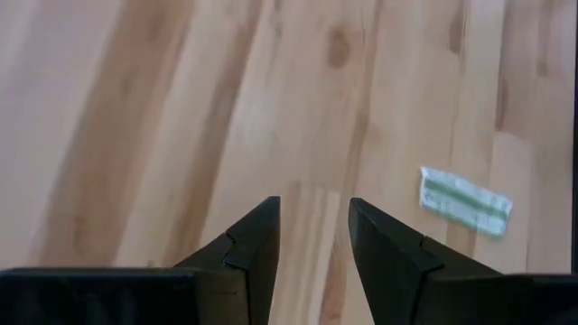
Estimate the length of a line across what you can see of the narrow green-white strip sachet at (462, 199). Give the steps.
True size ≈ 3.6 cm
Endpoints: (454, 220), (470, 182)
Size in pixels = √((470 - 454)² + (220 - 182)²) = 41 px
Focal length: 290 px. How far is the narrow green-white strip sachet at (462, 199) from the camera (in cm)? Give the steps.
Depth = focal length · true size / size in pixels = 290 · 3.6 / 41 = 25.5 cm
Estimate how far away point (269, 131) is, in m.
0.206
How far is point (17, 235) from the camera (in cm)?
16.0
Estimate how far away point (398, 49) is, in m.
0.245
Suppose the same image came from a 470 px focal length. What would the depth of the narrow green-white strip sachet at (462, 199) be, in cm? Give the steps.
Depth = focal length · true size / size in pixels = 470 · 3.6 / 41 = 41.3 cm
